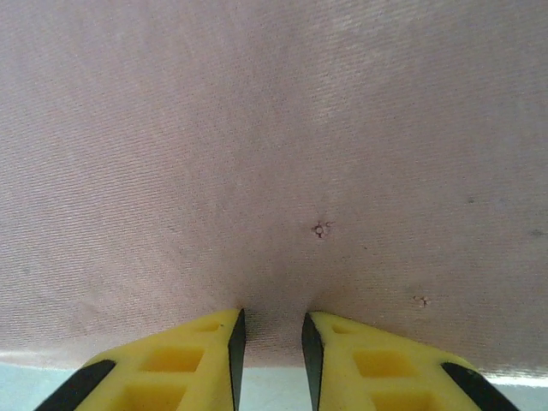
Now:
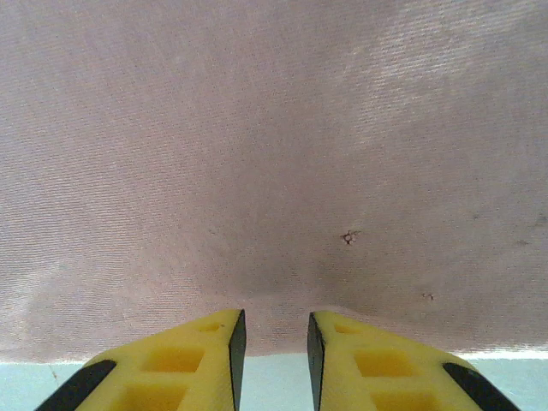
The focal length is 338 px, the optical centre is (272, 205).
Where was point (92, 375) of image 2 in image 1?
on the gripper
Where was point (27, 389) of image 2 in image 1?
out of view
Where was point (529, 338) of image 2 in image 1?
out of view
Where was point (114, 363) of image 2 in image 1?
on the gripper
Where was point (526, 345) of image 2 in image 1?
out of view
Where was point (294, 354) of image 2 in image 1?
out of view
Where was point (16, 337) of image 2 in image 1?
out of view
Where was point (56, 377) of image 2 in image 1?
out of view
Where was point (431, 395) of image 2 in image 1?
on the gripper
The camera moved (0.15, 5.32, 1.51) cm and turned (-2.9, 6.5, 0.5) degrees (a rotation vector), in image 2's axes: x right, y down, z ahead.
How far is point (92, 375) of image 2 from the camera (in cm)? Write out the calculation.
Match in image 1: it moves with the camera, so can't triangulate
Depth by eye ≈ 6.0 cm
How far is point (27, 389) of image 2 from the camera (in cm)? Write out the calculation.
Match in image 1: out of view, so can't triangulate
Depth by eye ≈ 14.2 cm
